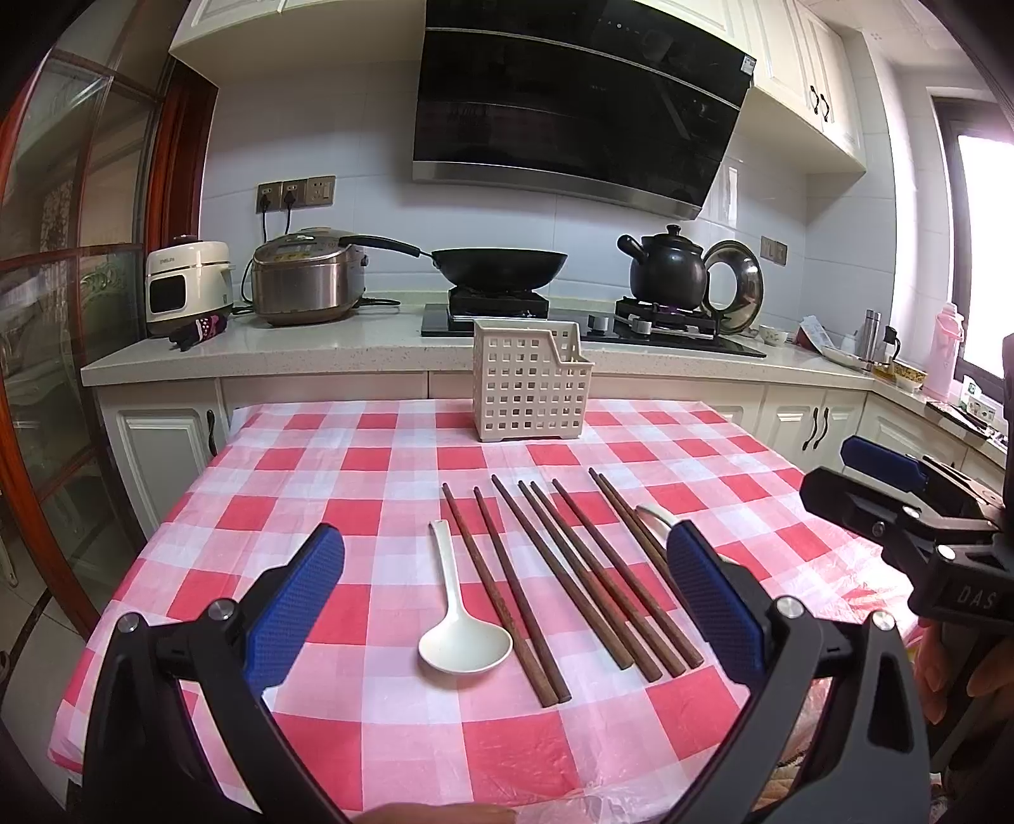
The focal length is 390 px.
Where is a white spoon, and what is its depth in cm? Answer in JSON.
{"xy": [462, 644], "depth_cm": 21.3}
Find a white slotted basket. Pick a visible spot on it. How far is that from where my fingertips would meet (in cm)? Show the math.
Where the fingertips would meet: pixel (504, 519), depth ≈ 13.1 cm
White slotted basket: pixel (530, 367), depth ≈ 47.2 cm
Ahead = object depth - fingertip depth = 47.2 - 13.1 = 34.1 cm
Right of the fingertips ≈ 3.0 cm
Down from the fingertips ≈ -9.5 cm
Total distance = √(ahead² + right² + down²) = √(34.1² + 3.0² + (-9.5)²) = 35.5 cm
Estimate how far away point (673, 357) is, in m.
0.657
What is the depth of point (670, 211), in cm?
105.6
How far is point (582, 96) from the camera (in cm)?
73.8
